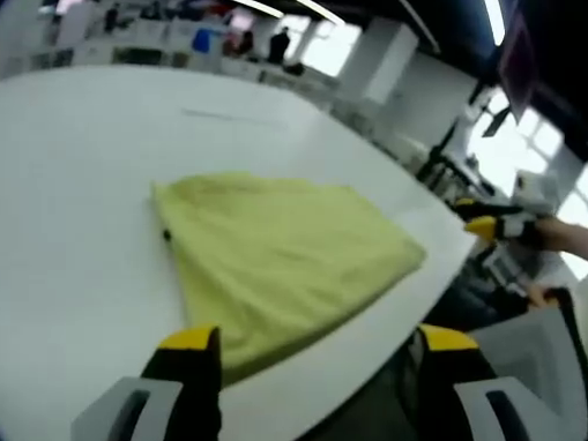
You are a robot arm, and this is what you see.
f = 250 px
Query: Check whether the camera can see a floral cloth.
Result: nope
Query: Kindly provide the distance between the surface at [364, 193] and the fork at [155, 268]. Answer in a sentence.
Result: I don't see any fork in this image.
